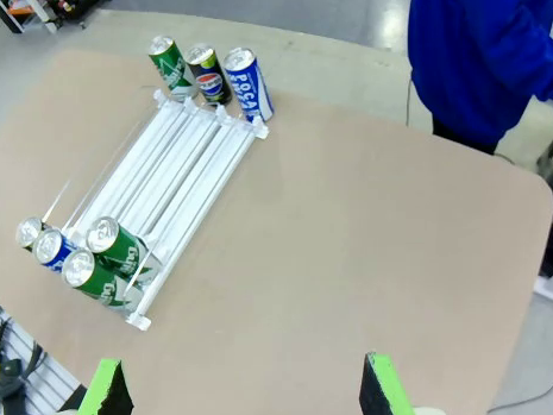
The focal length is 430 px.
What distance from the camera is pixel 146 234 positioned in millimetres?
686

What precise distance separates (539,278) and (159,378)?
115.9 cm

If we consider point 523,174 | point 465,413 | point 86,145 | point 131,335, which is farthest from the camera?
point 86,145

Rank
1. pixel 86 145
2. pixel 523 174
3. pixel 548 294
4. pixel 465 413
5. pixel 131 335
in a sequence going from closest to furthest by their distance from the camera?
pixel 465 413
pixel 523 174
pixel 131 335
pixel 86 145
pixel 548 294

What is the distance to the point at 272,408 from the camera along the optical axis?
53.1cm

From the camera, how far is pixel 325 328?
21.77 inches

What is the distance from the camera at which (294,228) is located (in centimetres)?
63.5

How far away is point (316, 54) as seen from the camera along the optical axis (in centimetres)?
198.4

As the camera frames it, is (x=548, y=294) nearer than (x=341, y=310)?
No

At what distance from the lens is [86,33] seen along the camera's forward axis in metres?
2.53

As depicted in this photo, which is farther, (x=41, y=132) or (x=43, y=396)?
(x=41, y=132)

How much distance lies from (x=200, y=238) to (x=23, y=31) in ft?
10.29

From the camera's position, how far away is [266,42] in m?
2.14

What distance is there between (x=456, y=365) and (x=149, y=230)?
508 millimetres

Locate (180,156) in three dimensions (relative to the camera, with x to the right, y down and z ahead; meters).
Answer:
(-0.169, -0.091, 0.750)

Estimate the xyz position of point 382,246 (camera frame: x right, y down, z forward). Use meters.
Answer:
(0.143, 0.052, 0.573)

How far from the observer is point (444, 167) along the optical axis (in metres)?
0.59

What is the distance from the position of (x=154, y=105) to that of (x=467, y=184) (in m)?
0.61

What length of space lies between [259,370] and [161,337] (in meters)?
0.18

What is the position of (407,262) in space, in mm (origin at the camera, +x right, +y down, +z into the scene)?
(173, 70, 550)

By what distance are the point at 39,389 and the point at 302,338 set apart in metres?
0.49

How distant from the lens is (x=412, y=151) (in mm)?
619
